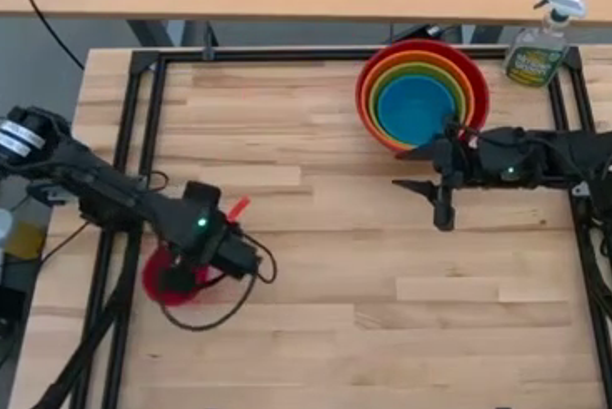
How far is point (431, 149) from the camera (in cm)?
81.8
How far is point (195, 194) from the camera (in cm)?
90.6
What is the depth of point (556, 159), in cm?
73.2
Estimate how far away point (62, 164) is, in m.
0.653
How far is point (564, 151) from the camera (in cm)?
73.2
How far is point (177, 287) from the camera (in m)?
0.867
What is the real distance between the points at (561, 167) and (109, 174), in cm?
59.9
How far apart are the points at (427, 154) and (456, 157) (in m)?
0.102
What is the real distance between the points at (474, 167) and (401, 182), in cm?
11.9
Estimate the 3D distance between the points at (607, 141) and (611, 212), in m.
0.249
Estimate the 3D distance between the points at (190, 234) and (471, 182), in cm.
40.3
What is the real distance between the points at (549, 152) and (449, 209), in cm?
16.0
